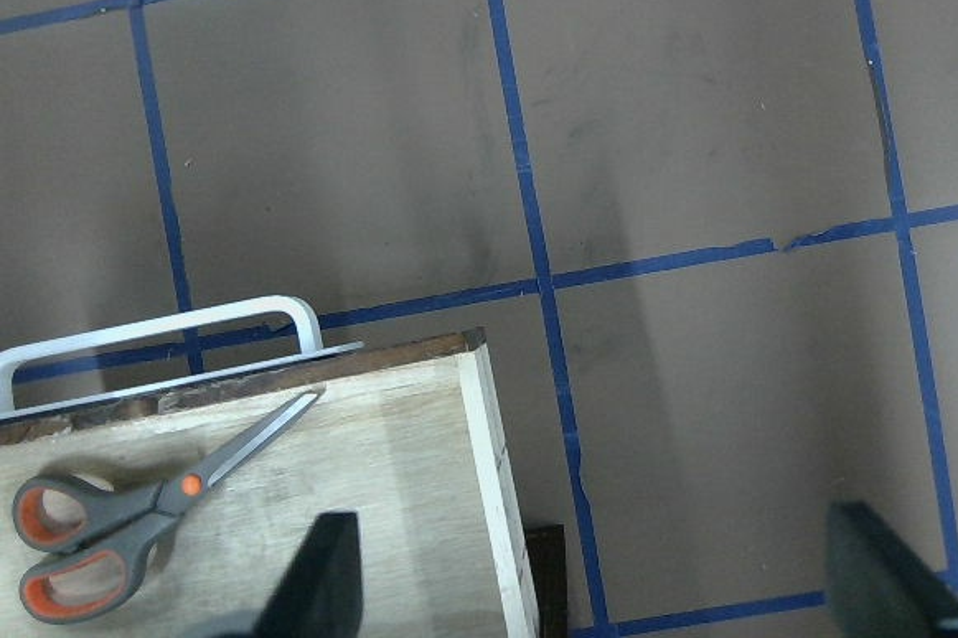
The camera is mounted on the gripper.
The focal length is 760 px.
Which way is the white handle @ (276, 304) from the hand, and how far along each of the hand's axes? A rough figure will do.
5 in left / 0 in up / 8 in forward.
Which gripper-frame move puts the fingers right at the scissors @ (101, 534)? A rough figure will do.
9 in left / 4 in down / 8 in forward.
